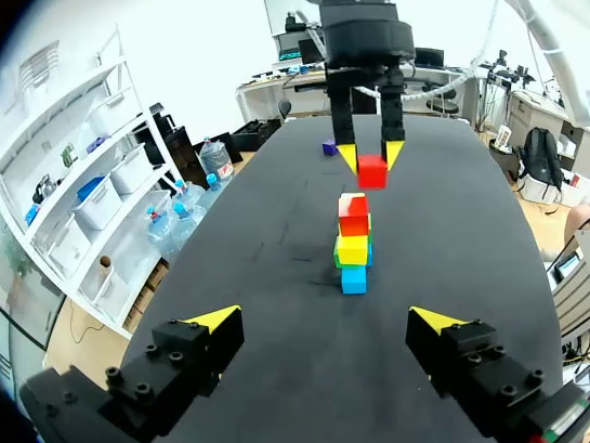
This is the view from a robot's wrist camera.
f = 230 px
Input: Measure the straight-line distance from the spot at pixel (215, 189) to the spot at pixel (503, 336).
A: 2753 millimeters B: 1456 millimeters
Output: B
Input: Not the pixel distance, the real one: how far is the spot at pixel (194, 112) from the spot at pixel (423, 82)?
A: 2568 millimeters B: 5588 millimeters
Output: A
Input: Determine the distance from the spot at pixel (251, 129) to the spot at pixel (284, 155).
A: 594 millimeters B: 2275 millimeters C: 1163 millimeters D: 4452 millimeters
Output: B
Input: I want to know how far the spot at pixel (215, 189) is from the camera.
A: 701 millimeters B: 1362 millimeters
Output: B
Input: what depth is the spot at pixel (431, 134) at
A: 548 millimeters B: 179 millimeters C: 959 millimeters D: 314 millimeters
Output: A
Input: Is the spot at pixel (503, 336) less than 81 millimeters away from where the picture was taken?
A: No B: Yes
Output: A
Input: what is distance of the spot at pixel (423, 82) to the camera
A: 173 millimeters B: 440 millimeters C: 276 millimeters
Output: A
Input: Depth estimate for the spot at pixel (194, 112), please.
A: 4342 millimeters B: 2142 millimeters
Output: B
